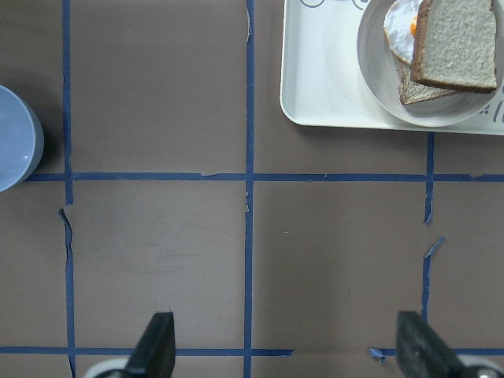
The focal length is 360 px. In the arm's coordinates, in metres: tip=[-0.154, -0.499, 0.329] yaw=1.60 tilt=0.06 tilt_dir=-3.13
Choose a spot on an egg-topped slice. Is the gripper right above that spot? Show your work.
Egg-topped slice: pixel (399, 25)
Where the gripper would land: (263, 222)
Error right in the image ≈ 0.169 m
Error up in the image ≈ 0.248 m
Image right, in the arm's axes = (cos(yaw), sin(yaw)) = (cos(1.60), sin(1.60)) = (-0.029, 1.000)
Image up, in the arm's axes = (-sin(yaw), cos(yaw)) = (-1.000, -0.029)
Move = error right × image right + error up × image up = 0.169 × (-0.029, 1.000) + 0.248 × (-1.000, -0.029) = (-0.253, 0.162) m
Goal = tip + move = (-0.154, -0.499) + (-0.253, 0.162) = (-0.407, -0.337) m
Length of the move = √((-0.253)² + 0.162²) = 0.300 m
Lined up (within 0.02 m)? 0.300 ≥ 0.02, so no
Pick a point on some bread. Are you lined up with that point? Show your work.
Bread: pixel (453, 53)
Where the gripper would land: (263, 222)
Error right in the image ≈ 0.226 m
Error up in the image ≈ 0.207 m
Image right, in the arm's axes = (cos(yaw), sin(yaw)) = (cos(1.60), sin(1.60)) = (-0.029, 1.000)
Image up, in the arm's axes = (-sin(yaw), cos(yaw)) = (-1.000, -0.029)
Move = error right × image right + error up × image up = 0.226 × (-0.029, 1.000) + 0.207 × (-1.000, -0.029) = (-0.214, 0.220) m
Goal = tip + move = (-0.154, -0.499) + (-0.214, 0.220) = (-0.368, -0.279) m
Length of the move = √((-0.214)² + 0.220²) = 0.307 m
Lined up (within 0.02 m)? 0.307 ≥ 0.02, so no
